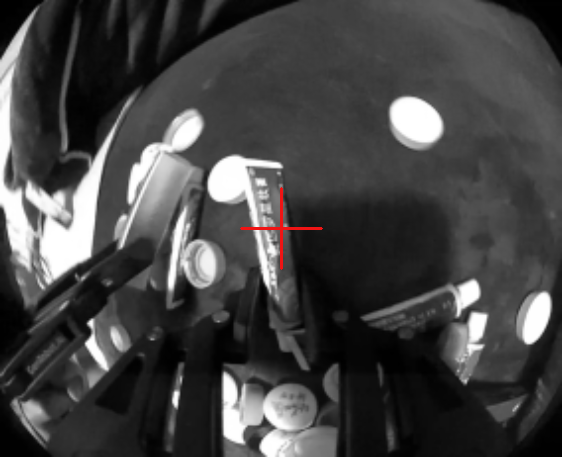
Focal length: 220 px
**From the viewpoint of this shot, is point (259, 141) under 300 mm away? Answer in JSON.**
{"result": true}

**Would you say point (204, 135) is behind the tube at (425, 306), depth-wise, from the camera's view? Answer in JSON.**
{"result": true}

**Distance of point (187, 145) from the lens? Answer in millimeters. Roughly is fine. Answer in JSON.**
{"result_mm": 177}

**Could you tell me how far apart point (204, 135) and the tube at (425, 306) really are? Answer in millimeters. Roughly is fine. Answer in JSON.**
{"result_mm": 204}

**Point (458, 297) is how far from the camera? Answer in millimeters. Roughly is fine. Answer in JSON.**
{"result_mm": 73}

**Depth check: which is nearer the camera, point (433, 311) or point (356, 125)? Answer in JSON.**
{"result": "point (433, 311)"}

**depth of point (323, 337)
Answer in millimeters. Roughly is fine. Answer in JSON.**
{"result_mm": 71}

